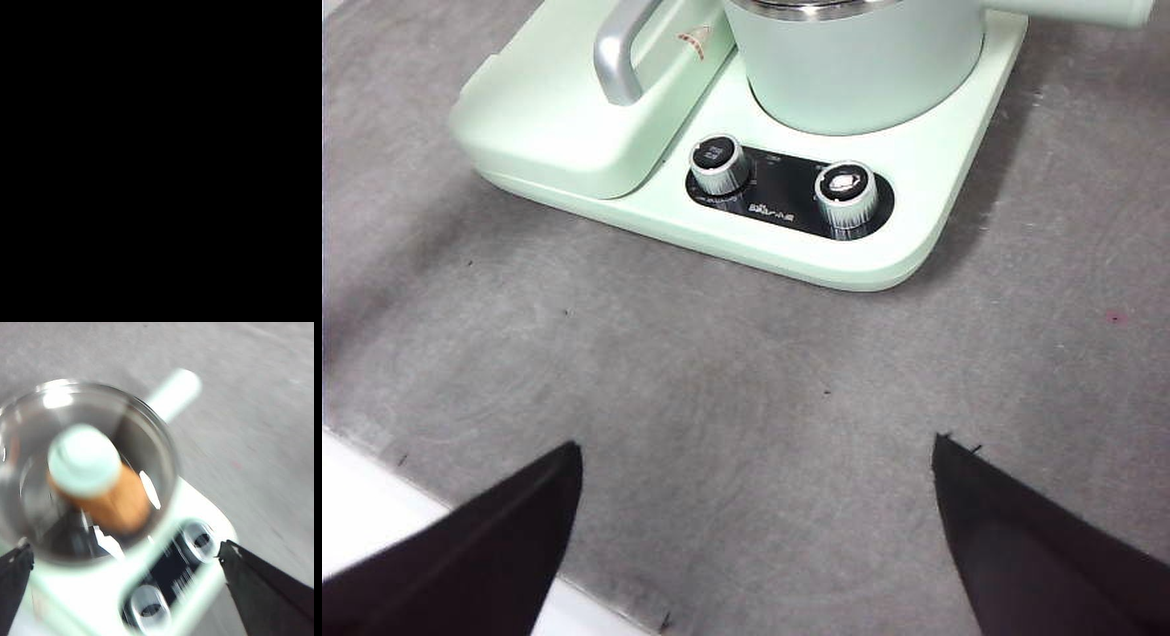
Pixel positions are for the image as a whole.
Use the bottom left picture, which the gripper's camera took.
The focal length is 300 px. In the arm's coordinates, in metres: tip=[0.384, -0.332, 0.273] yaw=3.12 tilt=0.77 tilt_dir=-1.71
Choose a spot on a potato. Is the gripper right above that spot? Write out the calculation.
Potato: pixel (112, 499)
Where the gripper would land: (108, 582)
Offset right in the picture ≈ -0.002 m
Offset up in the picture ≈ 0.054 m
Picture right, in the arm's axes = (cos(yaw), sin(yaw)) = (cos(3.12), sin(3.12)) = (-1.000, 0.022)
Picture up, in the arm's axes = (-sin(yaw), cos(yaw)) = (-0.022, -1.000)
Move = offset right · picture right + offset up · picture up = -0.002 · (-1.000, 0.022) + 0.054 · (-0.022, -1.000) = (0.001, -0.054) m
Target = tip + move = (0.384, -0.332) + (0.001, -0.054) = (0.385, -0.386) m
Length of the move = √(0.001² + (-0.054)²) = 0.054 m
Lined up (within 0.02 m)? 0.054 ≥ 0.02, so no
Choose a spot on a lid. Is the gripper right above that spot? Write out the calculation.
Lid: pixel (73, 469)
Where the gripper would land: (108, 582)
Offset right in the picture ≈ -0.030 m
Offset up in the picture ≈ 0.060 m
Picture right, in the arm's axes = (cos(yaw), sin(yaw)) = (cos(3.12), sin(3.12)) = (-1.000, 0.022)
Picture up, in the arm's axes = (-sin(yaw), cos(yaw)) = (-0.022, -1.000)
Move = offset right · picture right + offset up · picture up = -0.030 · (-1.000, 0.022) + 0.060 · (-0.022, -1.000) = (0.029, -0.061) m
Target = tip + move = (0.384, -0.332) + (0.029, -0.061) = (0.413, -0.393) m
Length of the move = √(0.029² + (-0.061)²) = 0.068 m
Lined up (within 0.02 m)? 0.068 ≥ 0.02, so no
